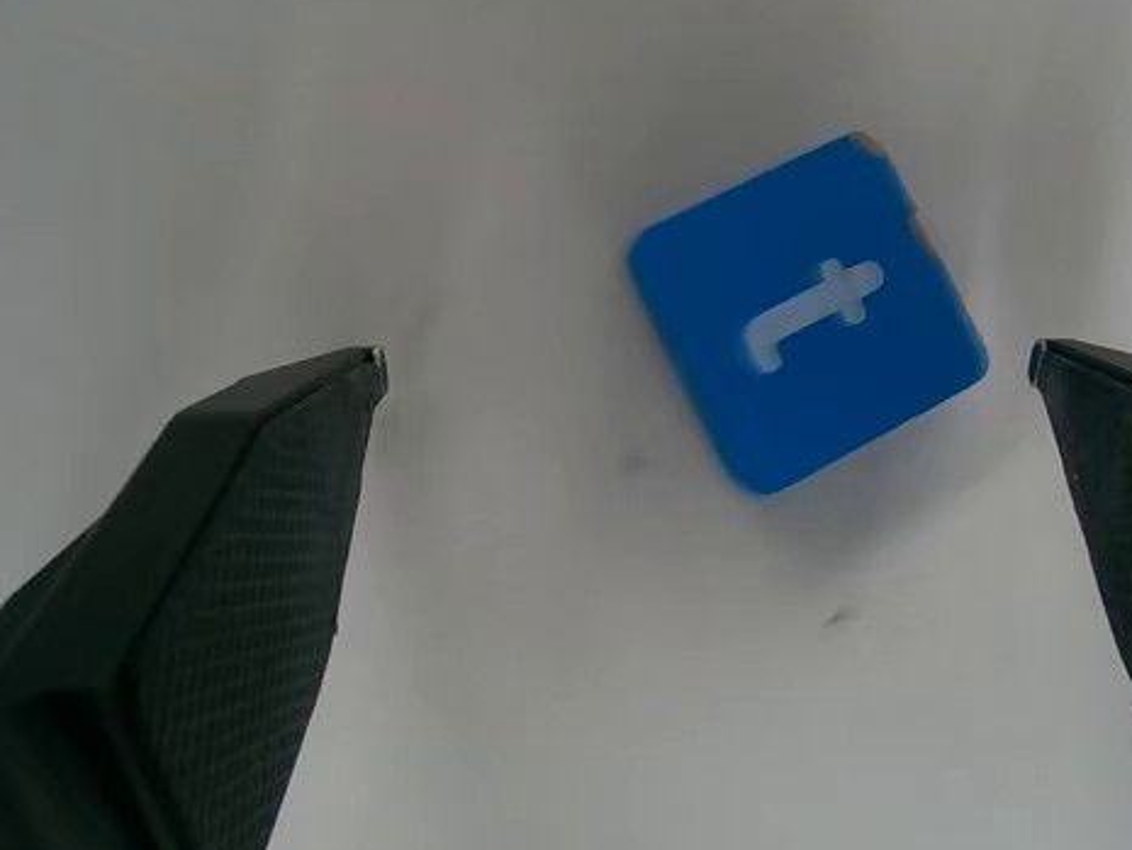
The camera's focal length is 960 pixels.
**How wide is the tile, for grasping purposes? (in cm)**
3.1 cm

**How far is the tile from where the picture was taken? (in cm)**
10.5 cm

